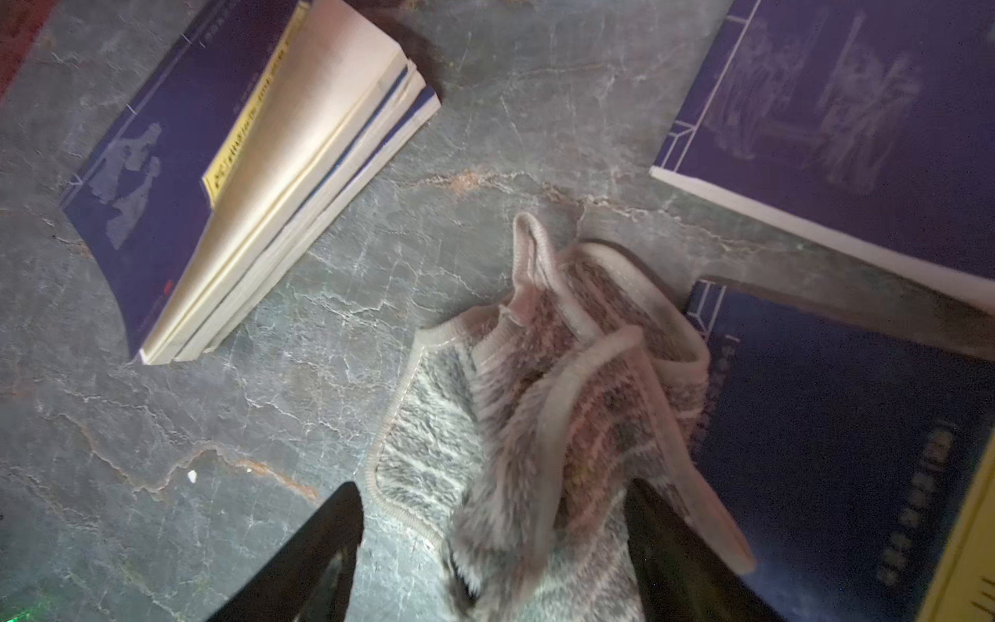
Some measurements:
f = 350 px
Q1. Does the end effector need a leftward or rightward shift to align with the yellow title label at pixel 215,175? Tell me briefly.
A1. Looks like left.

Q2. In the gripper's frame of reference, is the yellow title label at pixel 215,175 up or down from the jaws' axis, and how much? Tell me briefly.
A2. Moving 64 millimetres up aligns it.

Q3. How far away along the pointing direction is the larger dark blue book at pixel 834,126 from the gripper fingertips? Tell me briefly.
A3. 89 millimetres or so.

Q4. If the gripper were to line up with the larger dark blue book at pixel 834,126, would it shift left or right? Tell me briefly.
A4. From what I can see, right.

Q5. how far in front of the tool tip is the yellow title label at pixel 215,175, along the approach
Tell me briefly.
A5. 121 millimetres or so.

